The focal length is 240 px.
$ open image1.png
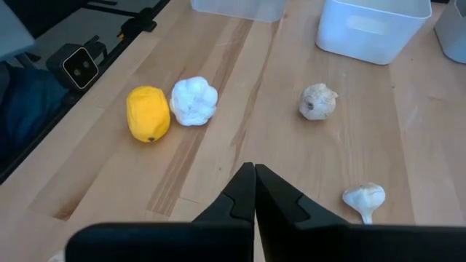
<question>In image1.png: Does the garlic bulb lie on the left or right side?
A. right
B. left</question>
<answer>A. right</answer>
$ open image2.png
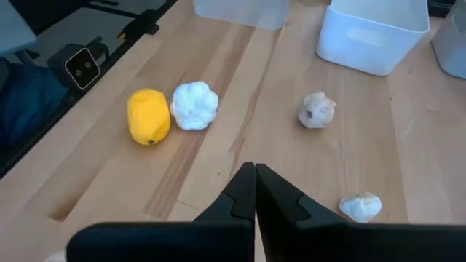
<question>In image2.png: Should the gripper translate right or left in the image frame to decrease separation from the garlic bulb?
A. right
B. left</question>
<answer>A. right</answer>
